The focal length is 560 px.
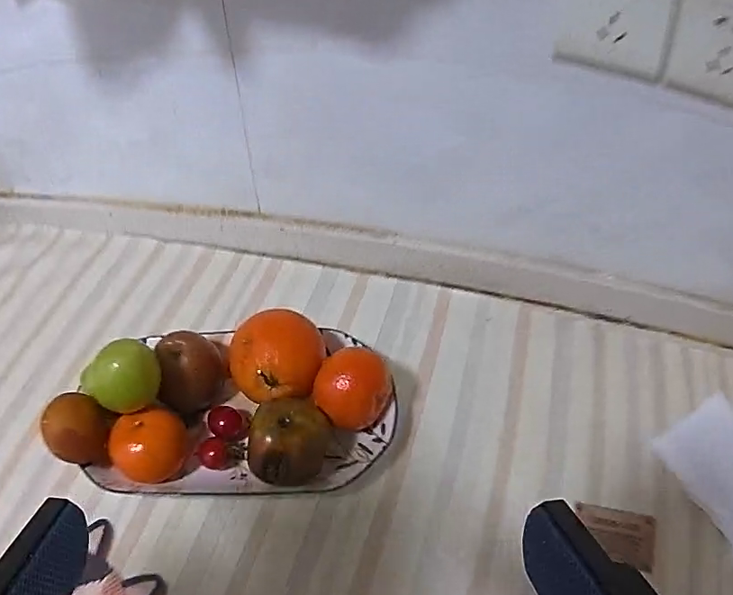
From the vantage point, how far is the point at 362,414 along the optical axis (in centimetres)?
40.4

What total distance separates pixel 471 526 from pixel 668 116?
0.356 meters

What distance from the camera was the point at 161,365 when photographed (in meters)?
0.412

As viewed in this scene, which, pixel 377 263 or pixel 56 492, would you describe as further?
pixel 377 263

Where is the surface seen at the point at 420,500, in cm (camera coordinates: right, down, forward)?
(4.4, 15.3, 40.4)

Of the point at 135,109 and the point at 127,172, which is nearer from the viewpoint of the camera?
the point at 135,109

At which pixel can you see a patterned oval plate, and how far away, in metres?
(380, 449), 0.404 metres

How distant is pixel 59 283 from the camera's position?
1.896 feet

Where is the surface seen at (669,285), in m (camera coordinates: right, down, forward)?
(0.304, -0.018, 0.500)

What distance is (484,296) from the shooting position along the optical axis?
554 mm

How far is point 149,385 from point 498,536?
282 millimetres

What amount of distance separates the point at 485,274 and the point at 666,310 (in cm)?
19.3

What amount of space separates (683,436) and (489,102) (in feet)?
1.073

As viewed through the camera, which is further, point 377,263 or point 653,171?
point 377,263

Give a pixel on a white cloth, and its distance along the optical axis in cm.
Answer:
[726, 481], 38.9 cm

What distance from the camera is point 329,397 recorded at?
0.402 metres

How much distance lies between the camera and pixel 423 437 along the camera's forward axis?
1.454 ft

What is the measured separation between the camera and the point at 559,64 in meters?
0.386

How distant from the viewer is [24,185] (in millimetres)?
627
